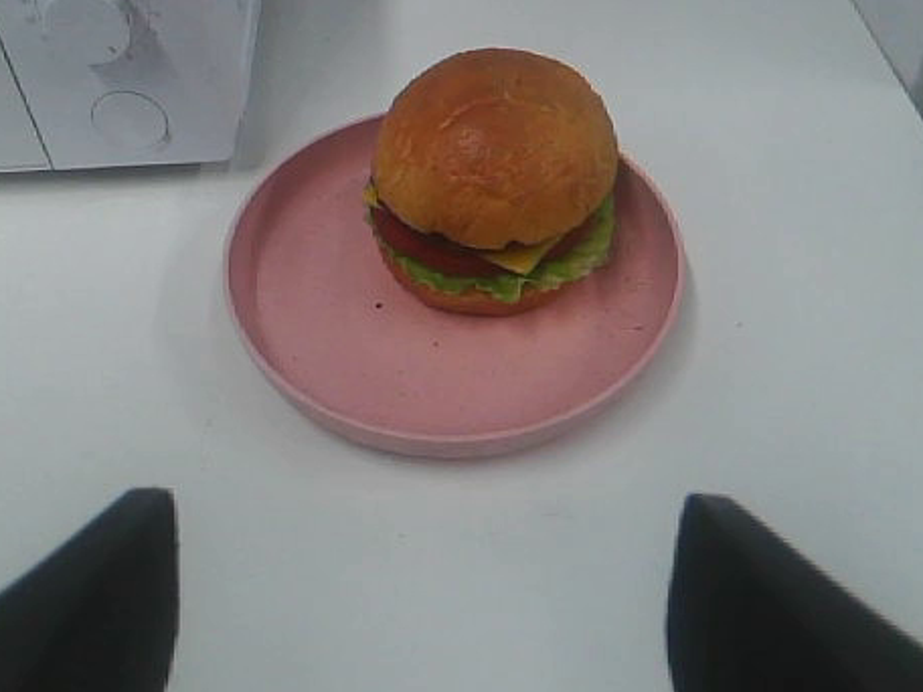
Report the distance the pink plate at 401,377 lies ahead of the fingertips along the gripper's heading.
0.292 m
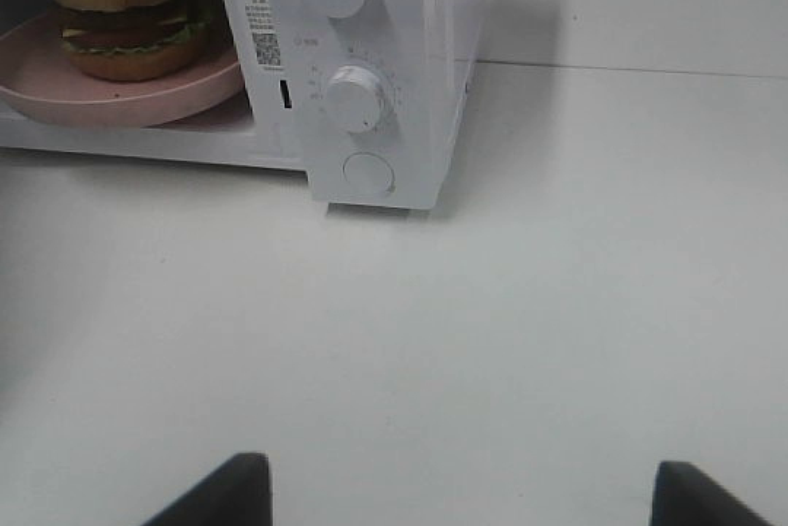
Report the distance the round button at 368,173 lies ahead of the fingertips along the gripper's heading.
0.391 m
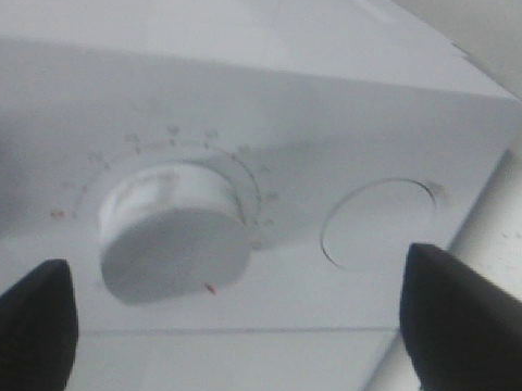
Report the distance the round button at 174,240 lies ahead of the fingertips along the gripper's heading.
0.007 m
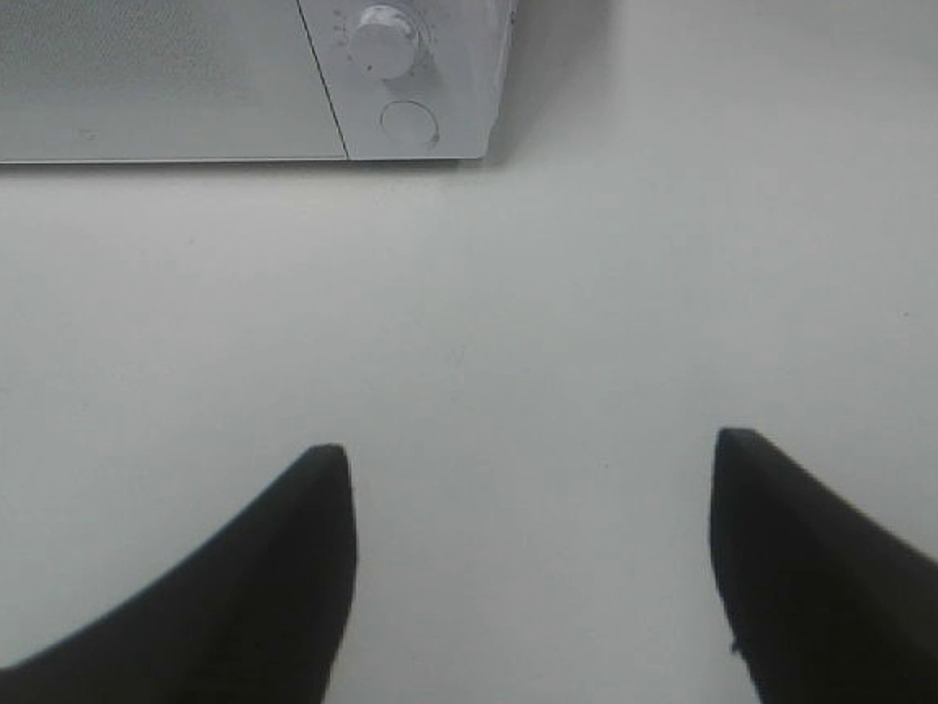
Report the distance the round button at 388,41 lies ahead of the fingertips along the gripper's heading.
0.355 m
